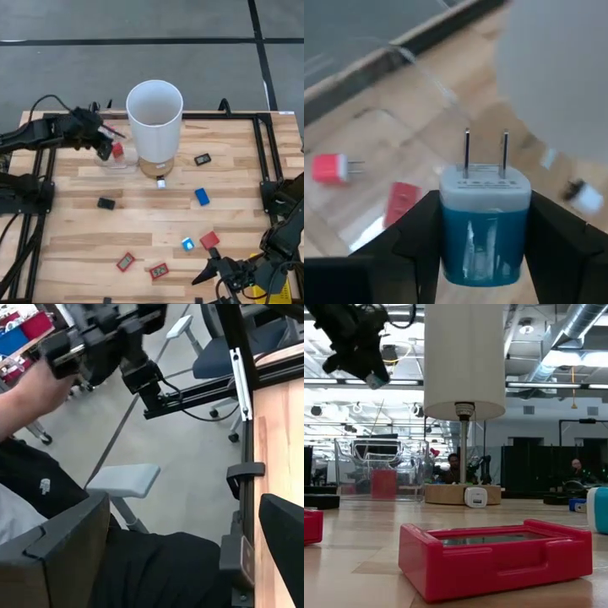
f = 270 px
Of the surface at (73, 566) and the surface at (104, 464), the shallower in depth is the surface at (73, 566).
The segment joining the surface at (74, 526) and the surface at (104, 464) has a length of two hundred thirty-nine centimetres.
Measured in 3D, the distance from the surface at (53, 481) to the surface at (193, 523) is eighty-nine centimetres.
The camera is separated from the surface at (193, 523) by one hundred fifty-two centimetres.
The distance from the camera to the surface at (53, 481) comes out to eighty-eight centimetres.
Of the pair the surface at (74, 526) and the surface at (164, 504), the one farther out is the surface at (164, 504).
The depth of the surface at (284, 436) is forty-seven centimetres.
